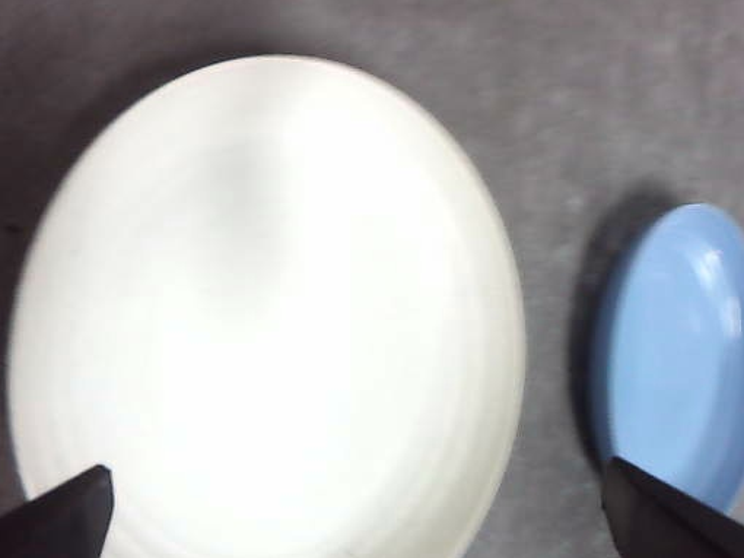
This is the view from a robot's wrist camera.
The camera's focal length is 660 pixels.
Question: Suppose someone pokes the blue plate at (684, 351) so it slides left in the picture; does it go toward the centre or away from the centre of the frame?
Answer: Toward the centre.

Question: If this photo were flipped vertically, which side would the blue plate at (684, 351) be on, left or right?
Answer: Right.

